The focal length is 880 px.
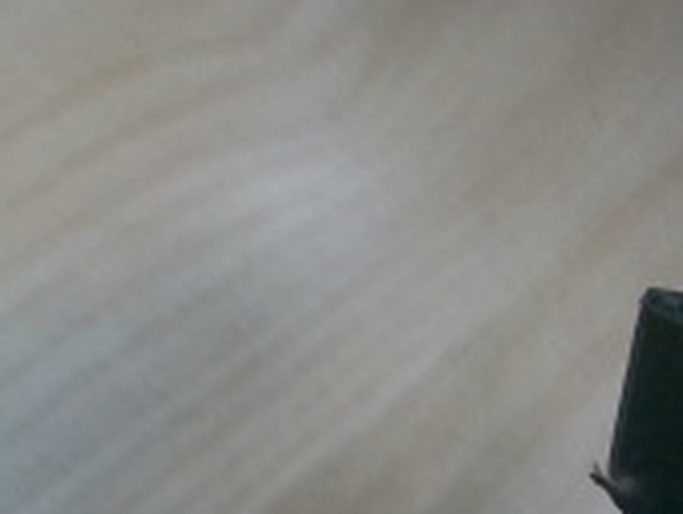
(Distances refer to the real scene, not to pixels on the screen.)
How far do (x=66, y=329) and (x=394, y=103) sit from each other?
0.079 meters

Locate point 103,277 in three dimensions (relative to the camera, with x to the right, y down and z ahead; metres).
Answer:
(-0.042, 0.003, 0.151)

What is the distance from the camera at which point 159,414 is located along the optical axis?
0.456ft

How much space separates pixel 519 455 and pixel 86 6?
125mm

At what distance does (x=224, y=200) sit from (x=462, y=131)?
0.049 meters

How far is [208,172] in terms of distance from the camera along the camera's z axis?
16.5cm

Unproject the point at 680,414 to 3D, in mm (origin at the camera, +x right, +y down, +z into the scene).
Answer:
(34, 16, 97)

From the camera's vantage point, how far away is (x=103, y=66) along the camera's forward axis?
6.91 inches

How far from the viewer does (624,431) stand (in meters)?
0.106

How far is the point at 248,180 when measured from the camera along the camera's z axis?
0.165 m

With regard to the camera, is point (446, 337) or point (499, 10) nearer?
point (446, 337)

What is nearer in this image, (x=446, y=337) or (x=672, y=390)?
(x=672, y=390)

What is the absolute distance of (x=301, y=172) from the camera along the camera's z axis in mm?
168

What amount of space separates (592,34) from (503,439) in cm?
9.4

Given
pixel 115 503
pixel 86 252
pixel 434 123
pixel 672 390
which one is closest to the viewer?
pixel 672 390

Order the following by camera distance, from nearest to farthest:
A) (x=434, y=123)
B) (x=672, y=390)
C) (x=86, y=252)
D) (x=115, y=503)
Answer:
(x=672, y=390)
(x=115, y=503)
(x=86, y=252)
(x=434, y=123)

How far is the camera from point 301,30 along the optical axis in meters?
0.187

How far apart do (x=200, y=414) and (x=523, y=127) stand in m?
0.087

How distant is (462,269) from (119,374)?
63 millimetres

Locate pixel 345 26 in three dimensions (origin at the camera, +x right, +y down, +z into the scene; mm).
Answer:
(0, -48, 189)

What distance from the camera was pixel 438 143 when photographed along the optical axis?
176 millimetres

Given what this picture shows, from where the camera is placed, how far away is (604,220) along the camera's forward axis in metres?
0.171
